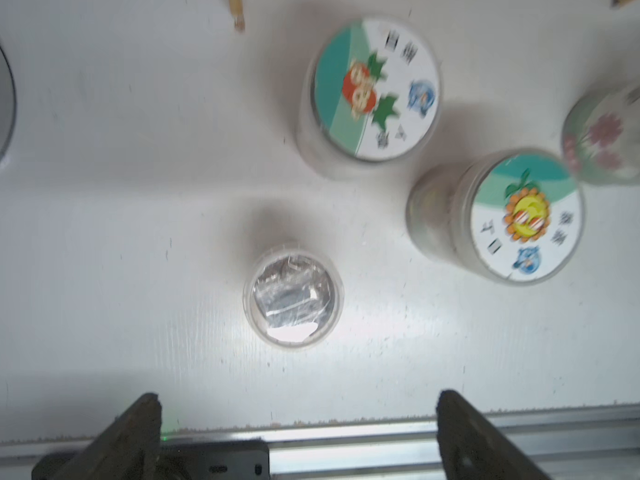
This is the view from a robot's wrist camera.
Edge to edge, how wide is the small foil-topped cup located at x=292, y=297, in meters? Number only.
0.064
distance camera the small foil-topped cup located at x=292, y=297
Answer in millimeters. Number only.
213
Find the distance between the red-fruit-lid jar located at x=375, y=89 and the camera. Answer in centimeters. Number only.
18.2
